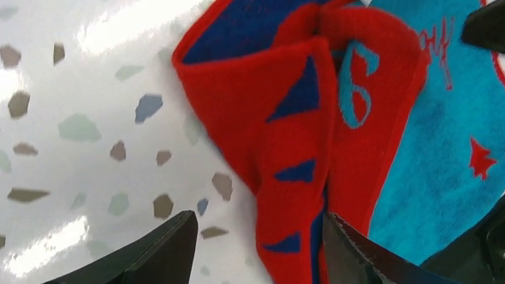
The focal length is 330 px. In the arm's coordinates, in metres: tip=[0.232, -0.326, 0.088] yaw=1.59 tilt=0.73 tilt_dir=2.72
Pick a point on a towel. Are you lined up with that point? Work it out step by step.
Towel: at (314, 94)
Where the gripper would land, going straight down: (222, 180)
Gap right in the image ≈ 0.041 m
Gap up in the image ≈ 0.055 m
Image right, in the arm's axes = (cos(yaw), sin(yaw)) = (cos(1.59), sin(1.59)) = (-0.019, 1.000)
Image up, in the arm's axes = (-sin(yaw), cos(yaw)) = (-1.000, -0.019)
Move = gap right · image right + gap up · image up = 0.041 · (-0.019, 1.000) + 0.055 · (-1.000, -0.019) = (-0.056, 0.040) m
New position = tip + move = (0.232, -0.326) + (-0.056, 0.040) = (0.176, -0.286) m
Length of the move = √((-0.056)² + 0.040²) = 0.069 m
Lined up (within 0.02 m)? 0.069 ≥ 0.02, so no
